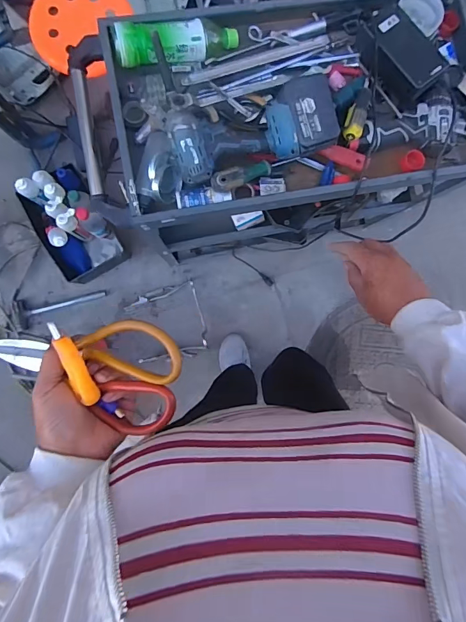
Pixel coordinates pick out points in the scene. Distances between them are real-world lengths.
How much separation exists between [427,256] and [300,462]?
1.398 m

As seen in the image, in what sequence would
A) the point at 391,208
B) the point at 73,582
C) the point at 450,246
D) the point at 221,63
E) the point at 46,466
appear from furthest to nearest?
the point at 450,246
the point at 391,208
the point at 221,63
the point at 46,466
the point at 73,582

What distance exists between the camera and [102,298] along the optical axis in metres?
1.368

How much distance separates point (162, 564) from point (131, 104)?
0.723 meters

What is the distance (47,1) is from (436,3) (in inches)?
41.04

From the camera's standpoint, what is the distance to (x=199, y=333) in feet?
4.612

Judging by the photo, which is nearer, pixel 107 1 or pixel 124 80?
pixel 124 80

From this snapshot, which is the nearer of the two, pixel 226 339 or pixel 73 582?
pixel 73 582

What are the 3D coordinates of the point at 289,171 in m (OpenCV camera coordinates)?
(0.104, -0.256, 0.709)

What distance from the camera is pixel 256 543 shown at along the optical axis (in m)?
0.215

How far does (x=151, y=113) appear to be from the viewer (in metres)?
0.649

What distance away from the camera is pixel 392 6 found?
651mm

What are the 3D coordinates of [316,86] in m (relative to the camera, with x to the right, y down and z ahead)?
(0.132, -0.354, 0.595)

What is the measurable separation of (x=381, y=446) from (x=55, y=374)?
29.1cm

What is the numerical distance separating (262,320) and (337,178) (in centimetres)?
77.3

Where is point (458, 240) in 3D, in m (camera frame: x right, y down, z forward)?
(0.834, -0.262, 1.421)

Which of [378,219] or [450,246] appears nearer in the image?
[378,219]

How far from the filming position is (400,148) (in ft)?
2.291

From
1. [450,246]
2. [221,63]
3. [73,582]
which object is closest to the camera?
[73,582]

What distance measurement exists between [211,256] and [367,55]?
78.4cm

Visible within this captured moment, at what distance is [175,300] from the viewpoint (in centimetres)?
138.6

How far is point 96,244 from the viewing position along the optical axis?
1.351 metres

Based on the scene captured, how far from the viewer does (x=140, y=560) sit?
0.204m
